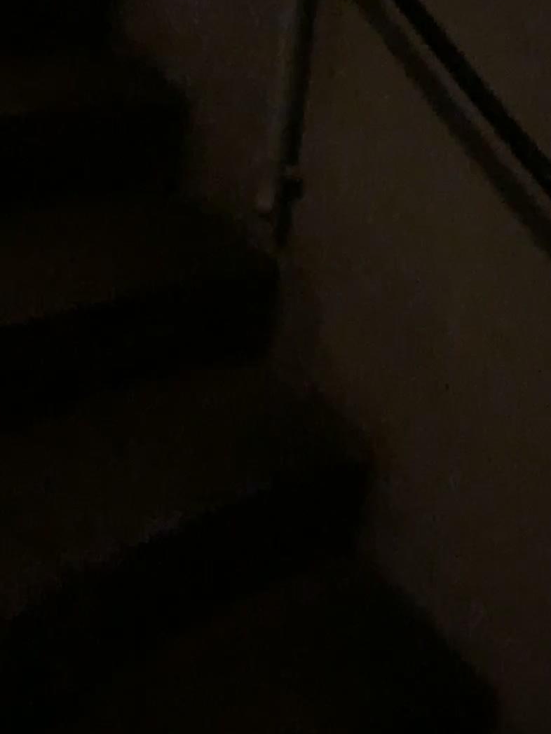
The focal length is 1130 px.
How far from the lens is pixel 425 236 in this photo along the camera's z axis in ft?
4.98

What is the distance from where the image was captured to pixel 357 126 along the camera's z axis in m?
1.60

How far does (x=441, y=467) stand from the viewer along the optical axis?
1.57 meters

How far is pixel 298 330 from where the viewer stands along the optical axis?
5.98 ft

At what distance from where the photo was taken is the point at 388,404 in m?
1.65
